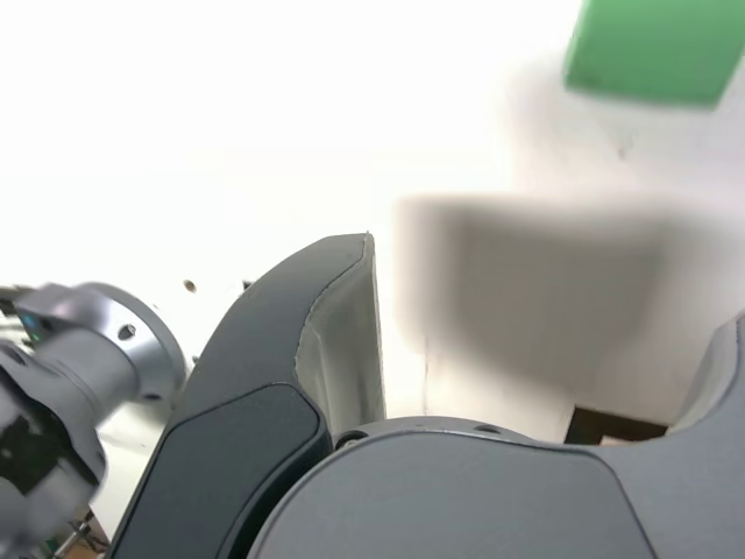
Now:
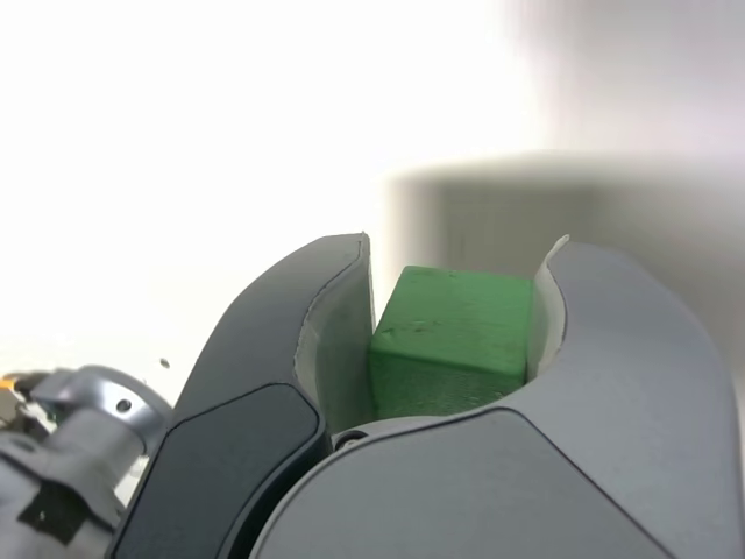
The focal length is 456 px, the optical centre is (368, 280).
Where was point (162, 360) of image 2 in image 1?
[186, 282]
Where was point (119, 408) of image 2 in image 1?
[121, 334]
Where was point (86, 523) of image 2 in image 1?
[65, 462]
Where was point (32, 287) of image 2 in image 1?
[49, 172]
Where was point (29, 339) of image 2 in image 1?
[24, 243]
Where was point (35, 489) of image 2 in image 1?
[17, 408]
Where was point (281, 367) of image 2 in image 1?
on the gripper
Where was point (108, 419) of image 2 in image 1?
[107, 345]
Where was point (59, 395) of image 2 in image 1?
[54, 310]
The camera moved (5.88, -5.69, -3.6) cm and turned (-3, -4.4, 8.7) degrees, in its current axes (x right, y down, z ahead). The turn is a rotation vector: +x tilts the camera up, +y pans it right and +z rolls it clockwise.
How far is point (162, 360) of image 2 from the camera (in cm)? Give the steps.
Same point in image 1: (186, 282)
Lens distortion: small
Corrected for the turn = (186, 282) rotated by (3, 4.4, -8.7) degrees = (226, 283)
Shift in y = 283 - 360 = -77 px
Pixels from centre = 283 - 280 = 3 px
Depth = (focal length · move down - pixels from centre · move ahead) / shift = (456 · (-5.69) - 3 · (-3.6)) / (-77) = (-2594.64 - (-10.8)) / (-77) = -2583.84 / (-77) = 33.6 cm
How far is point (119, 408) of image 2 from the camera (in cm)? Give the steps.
Same point in image 1: (121, 334)
Lens distortion: small
Corrected for the turn = (121, 334) rotated by (3, 4.4, -8.7) degrees = (175, 341)
Shift in y = 341 - 408 = -67 px
Pixels from centre = 341 - 280 = 61 px
Depth = (focal length · move down - pixels from centre · move ahead) / shift = (456 · (-5.69) - 61 · (-3.6)) / (-67) = (-2594.64 - (-219.6)) / (-67) = -2375.04 / (-67) = 35.4 cm
